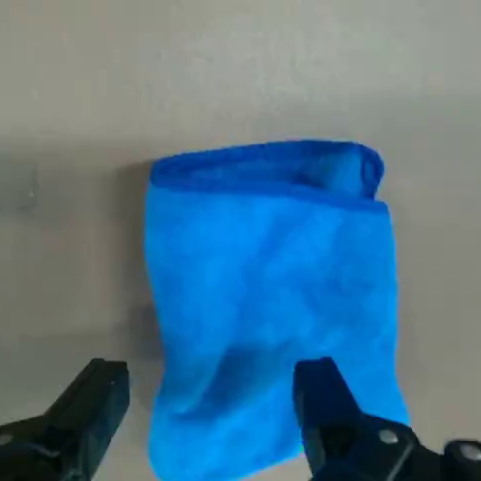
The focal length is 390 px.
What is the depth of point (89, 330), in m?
0.18
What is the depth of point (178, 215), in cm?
13.7
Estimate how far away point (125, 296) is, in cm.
17.8
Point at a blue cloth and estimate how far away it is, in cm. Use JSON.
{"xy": [272, 265], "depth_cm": 15.0}
